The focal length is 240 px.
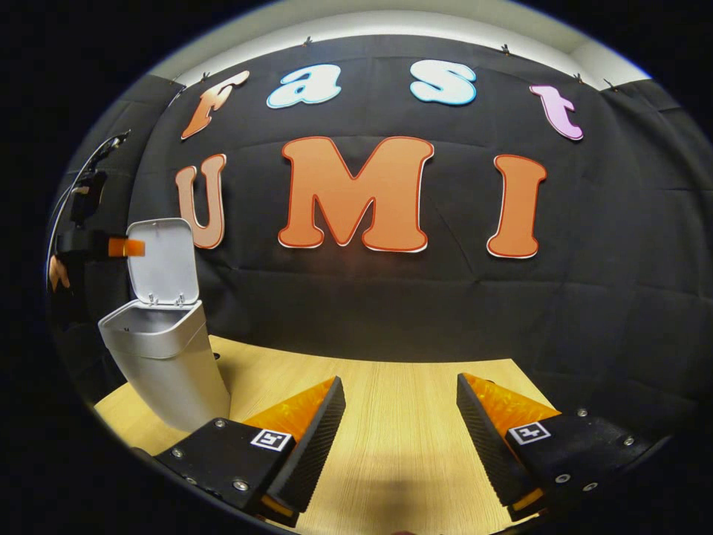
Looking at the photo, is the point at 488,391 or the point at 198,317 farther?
the point at 198,317

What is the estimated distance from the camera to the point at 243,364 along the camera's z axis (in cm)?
62.0

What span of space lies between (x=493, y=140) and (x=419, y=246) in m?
0.37

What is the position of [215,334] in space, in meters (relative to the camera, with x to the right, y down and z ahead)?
(-0.545, 0.276, 0.751)

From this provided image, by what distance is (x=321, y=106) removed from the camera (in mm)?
496

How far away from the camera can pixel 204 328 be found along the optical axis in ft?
1.31

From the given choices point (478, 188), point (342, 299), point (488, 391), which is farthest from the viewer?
point (342, 299)

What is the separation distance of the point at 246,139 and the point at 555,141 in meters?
0.88

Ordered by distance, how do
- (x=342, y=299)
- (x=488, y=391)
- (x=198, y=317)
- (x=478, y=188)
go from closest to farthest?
1. (x=488, y=391)
2. (x=198, y=317)
3. (x=478, y=188)
4. (x=342, y=299)

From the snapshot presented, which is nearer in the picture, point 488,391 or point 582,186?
point 488,391

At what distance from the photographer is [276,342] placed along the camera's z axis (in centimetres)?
70.9

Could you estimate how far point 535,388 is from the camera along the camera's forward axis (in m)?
0.43

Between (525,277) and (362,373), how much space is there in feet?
1.78

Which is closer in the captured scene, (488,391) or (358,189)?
(488,391)

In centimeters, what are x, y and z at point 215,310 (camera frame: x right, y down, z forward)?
(-49.4, 16.1, 70.3)

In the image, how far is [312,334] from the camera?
26.49 inches

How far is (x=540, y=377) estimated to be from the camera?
0.57m

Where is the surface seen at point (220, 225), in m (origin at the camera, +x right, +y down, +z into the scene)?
(-0.402, -0.138, 0.604)

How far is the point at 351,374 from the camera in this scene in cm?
61.0

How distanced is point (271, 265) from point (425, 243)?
404 mm

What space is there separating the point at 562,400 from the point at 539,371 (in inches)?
11.23

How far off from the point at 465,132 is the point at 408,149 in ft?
0.51

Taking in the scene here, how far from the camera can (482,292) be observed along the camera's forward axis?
1.776 feet
